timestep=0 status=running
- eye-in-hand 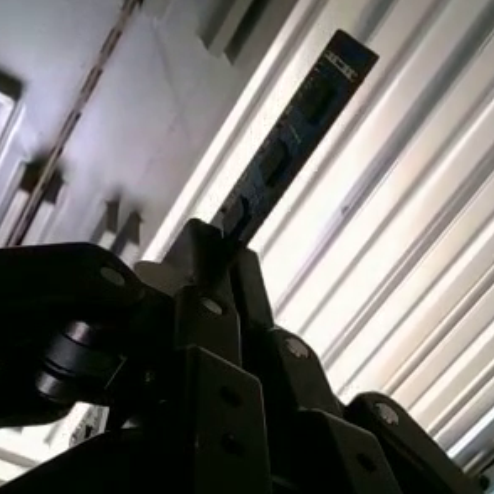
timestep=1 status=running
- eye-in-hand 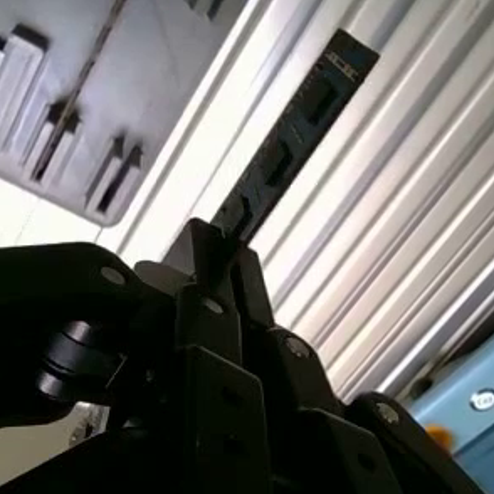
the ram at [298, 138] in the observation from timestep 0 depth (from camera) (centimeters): 13.7
